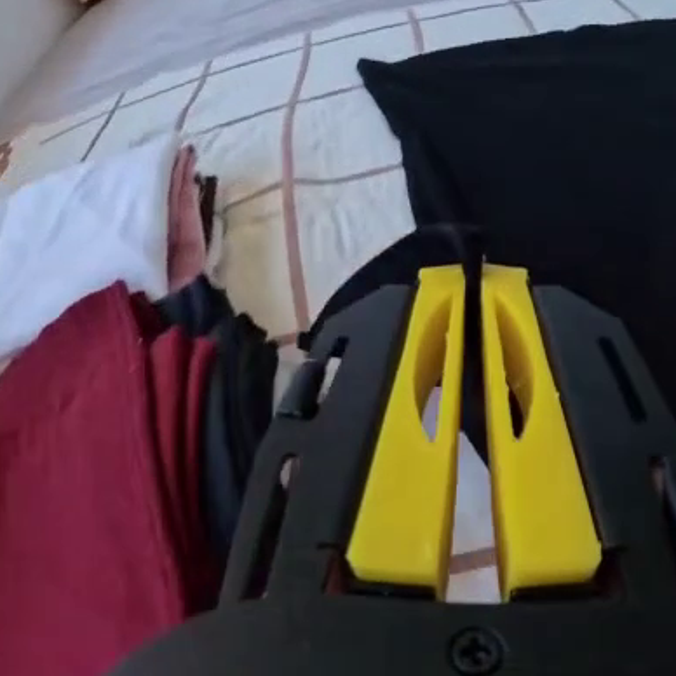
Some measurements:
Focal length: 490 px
Input: Find the real distance, not the image one, between the point at (659, 222) and the point at (666, 267). Use a full sentence.
Output: The estimated distance from the point at (666, 267) to the point at (659, 222) is 0.057m.
Input: Compute the depth of the point at (370, 33) in camera coordinates. Use a full sentence.
Output: The picture puts the point at (370, 33) at a depth of 0.735m.
Input: How big is the depth gap between the point at (138, 100) and the point at (635, 506)? Use a full sentence.
Output: The additional distance from the camera to the point at (138, 100), beyond the point at (635, 506), is 0.776m.
